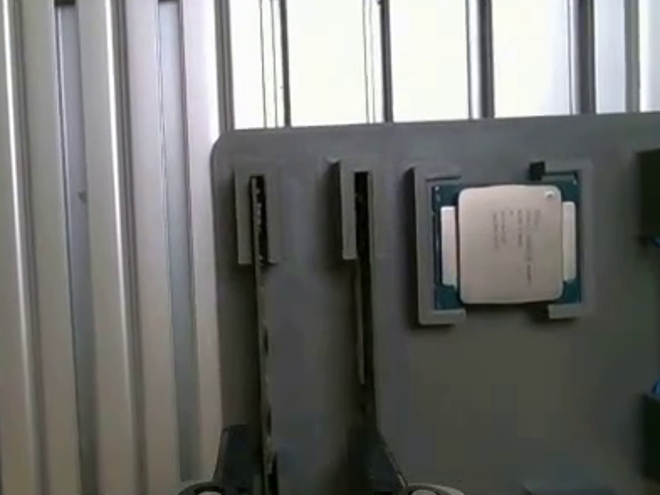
Q: Range to the ram at (261, 334)? No need to be exact. Spell it out.
A: Twenty-four centimetres
Q: How much distance separates the camera from the silver-capped processor chip at (516, 242)? No need to be exact. Spell it out.
A: Twenty-five centimetres
Q: What's the range from the camera to the flat grey holder plate at (519, 403)? No need to be exact. Spell it out.
A: Twenty-six centimetres
Q: What's the z-distance of the spot at (178, 373) from the camera? No need to be exact. Spell it out.
A: Twenty-six centimetres
Q: For this image, determine the depth of the spot at (29, 74). No need to be exact. Spell it out.
A: Twenty-five centimetres
Q: Say the depth of the spot at (457, 57). No need to be exact. Spell it out.
A: Twenty-six centimetres
